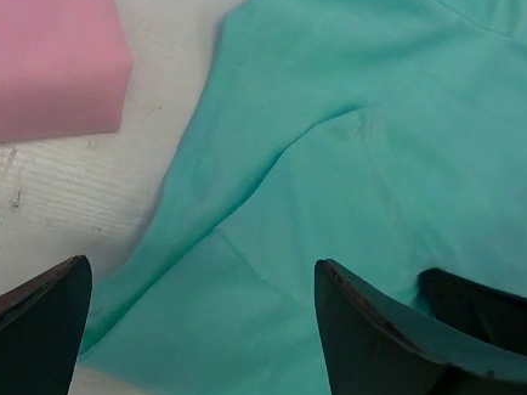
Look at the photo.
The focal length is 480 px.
(1) Estimate how far the cloth at pixel (385, 128) sits to the left or right of the gripper tips. [cm]
Solution: right by 11.2
(2) In gripper-forward terms, how far away is the cloth at pixel (385, 128) from the tips? [cm] Leave out the unit.
Solution: 16.3
